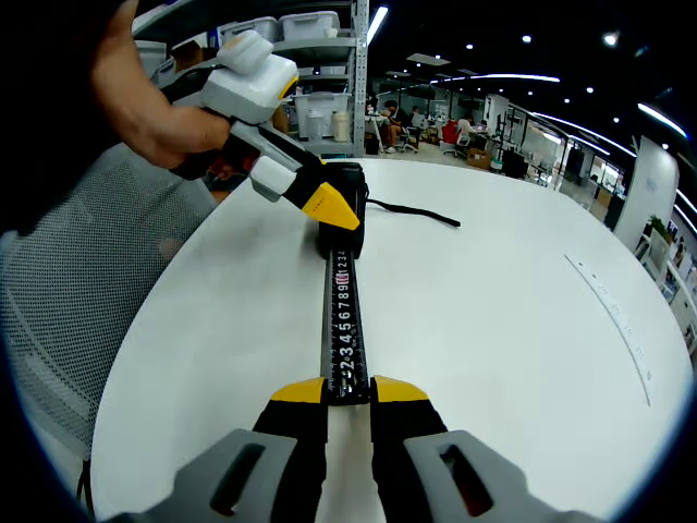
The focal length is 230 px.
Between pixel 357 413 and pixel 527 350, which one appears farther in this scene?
pixel 527 350

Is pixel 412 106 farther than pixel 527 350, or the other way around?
pixel 412 106

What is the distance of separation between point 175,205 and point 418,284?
357 millimetres

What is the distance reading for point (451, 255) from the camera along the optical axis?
0.787ft

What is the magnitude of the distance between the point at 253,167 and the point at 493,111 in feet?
21.29

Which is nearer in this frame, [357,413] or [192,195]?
[357,413]

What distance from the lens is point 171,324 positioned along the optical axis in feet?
0.51

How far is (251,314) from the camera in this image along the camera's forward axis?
172 mm

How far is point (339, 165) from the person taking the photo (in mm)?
213

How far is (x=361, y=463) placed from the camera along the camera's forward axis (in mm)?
93

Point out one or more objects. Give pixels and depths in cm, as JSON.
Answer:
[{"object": "blade", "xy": [343, 316], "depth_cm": 15.6}]

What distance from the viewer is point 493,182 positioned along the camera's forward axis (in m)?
0.51

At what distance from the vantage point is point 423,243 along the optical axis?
0.26 metres

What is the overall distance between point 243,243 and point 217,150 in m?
0.12

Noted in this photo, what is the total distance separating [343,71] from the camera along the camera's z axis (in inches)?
62.06

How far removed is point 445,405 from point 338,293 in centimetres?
11.1

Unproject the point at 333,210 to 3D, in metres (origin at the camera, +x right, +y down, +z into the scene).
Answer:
(-0.014, -0.046, 0.177)

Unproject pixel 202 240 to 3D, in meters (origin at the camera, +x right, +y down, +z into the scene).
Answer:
(-0.199, -0.039, 0.258)
